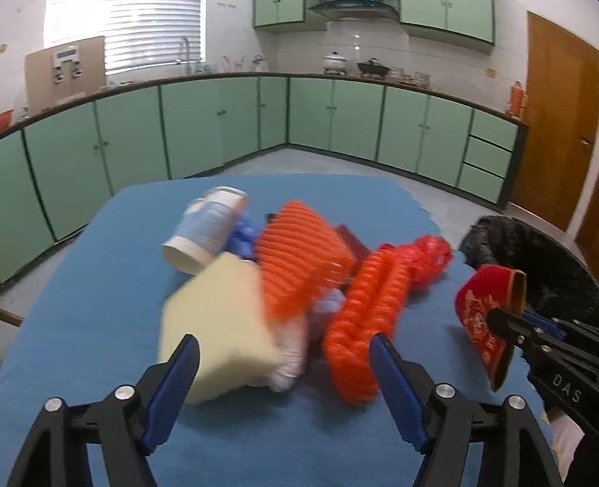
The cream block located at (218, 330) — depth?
The distance between the lens and the cream block located at (218, 330) is 15.0 cm.
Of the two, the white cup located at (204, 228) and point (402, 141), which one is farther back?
Checking the white cup located at (204, 228) against point (402, 141), the farther from the camera turns out to be point (402, 141).
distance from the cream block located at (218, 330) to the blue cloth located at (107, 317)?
Taking depth into account, the cream block located at (218, 330) and the blue cloth located at (107, 317) are 15.8 cm apart.
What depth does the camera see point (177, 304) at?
Seen from the camera, point (177, 304) lies at a depth of 19.6 cm.
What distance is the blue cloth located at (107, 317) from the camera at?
The image puts the blue cloth located at (107, 317) at a depth of 21.4 cm.
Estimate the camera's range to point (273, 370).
In this image, the depth of point (273, 370) is roughly 14.8 cm.
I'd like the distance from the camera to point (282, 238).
From where the picture was taken, point (282, 238) is about 22.1 cm away.
